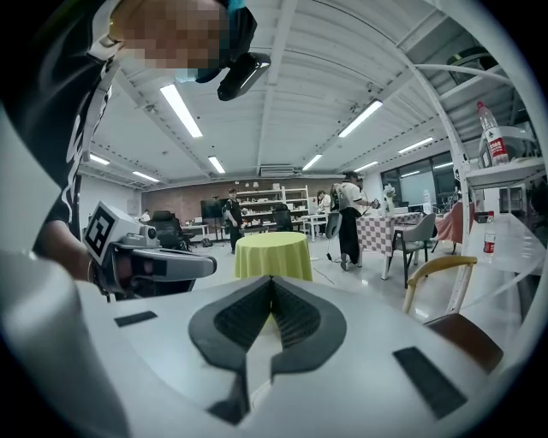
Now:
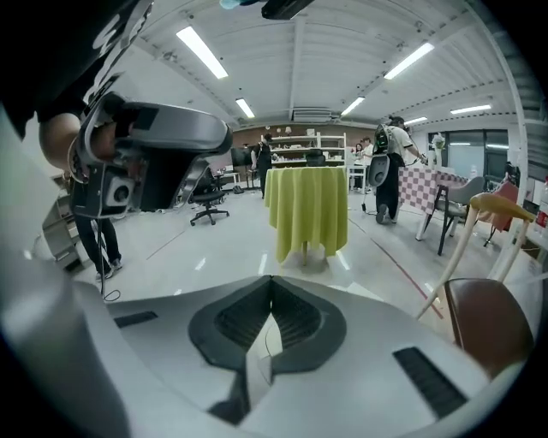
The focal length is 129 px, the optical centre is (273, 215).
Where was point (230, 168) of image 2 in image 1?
[199, 220]
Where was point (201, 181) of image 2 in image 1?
[169, 239]
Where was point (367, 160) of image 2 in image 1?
[328, 210]
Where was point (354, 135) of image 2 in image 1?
[315, 186]
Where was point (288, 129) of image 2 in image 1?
[255, 184]
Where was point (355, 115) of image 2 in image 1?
[315, 168]
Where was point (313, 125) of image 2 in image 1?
[278, 179]
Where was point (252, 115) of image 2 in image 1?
[222, 170]
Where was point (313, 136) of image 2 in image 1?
[279, 190]
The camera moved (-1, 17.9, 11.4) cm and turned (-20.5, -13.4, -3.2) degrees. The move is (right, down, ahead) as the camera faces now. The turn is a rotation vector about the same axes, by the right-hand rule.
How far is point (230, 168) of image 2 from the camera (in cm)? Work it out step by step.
In image 1: (199, 220)
Lens distortion: too large to triangulate
Depth ~ 511.0 cm
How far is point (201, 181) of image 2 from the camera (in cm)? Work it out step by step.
In image 1: (169, 239)
Lens distortion: too large to triangulate
Depth ~ 206.4 cm
